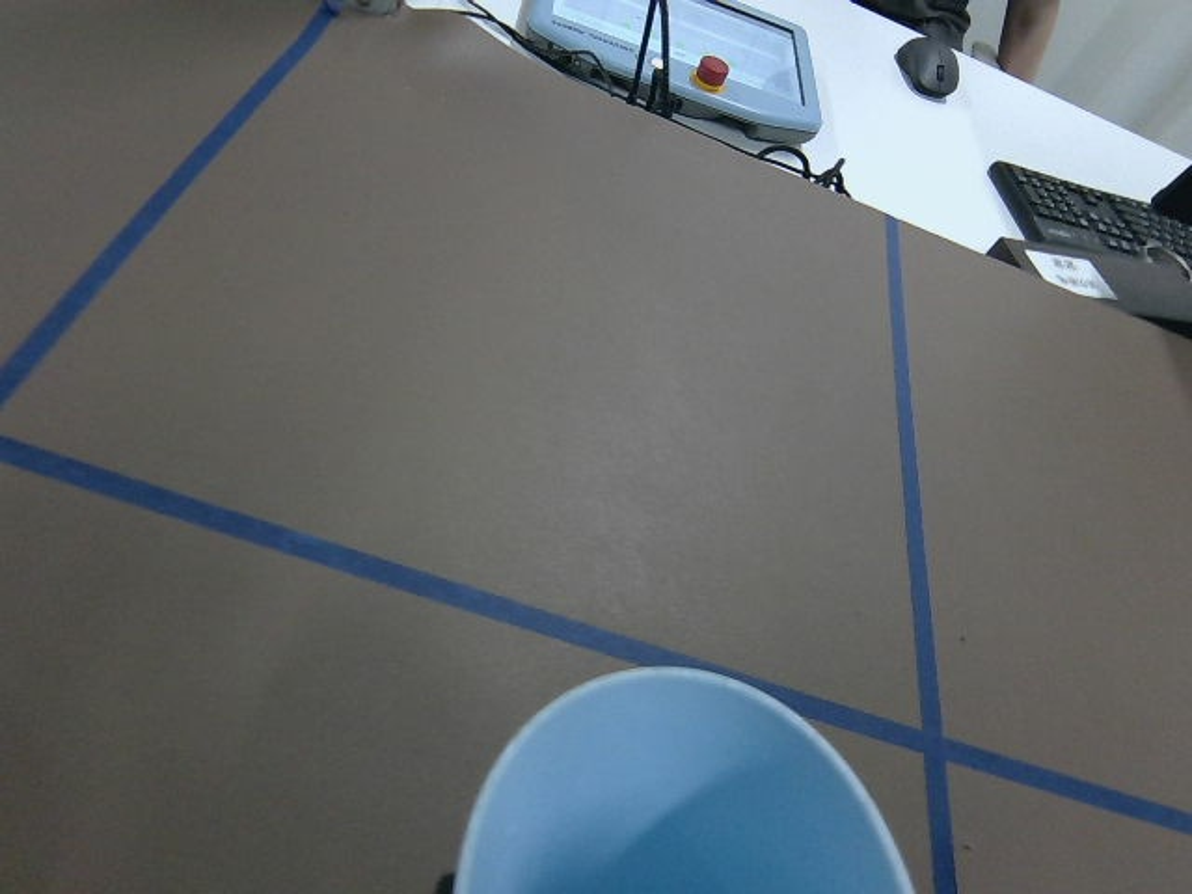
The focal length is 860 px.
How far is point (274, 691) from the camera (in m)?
0.286
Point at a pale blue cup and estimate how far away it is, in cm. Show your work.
Position in the image: (663, 781)
Endpoints: (487, 781), (857, 781)
Span in the image = 857 - 487 = 370 px
True span ≈ 6.6 cm
Distance = focal length · true span / span in the image = 860 · 6.6 / 370 = 15.3 cm
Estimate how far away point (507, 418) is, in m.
0.389
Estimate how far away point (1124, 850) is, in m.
0.362
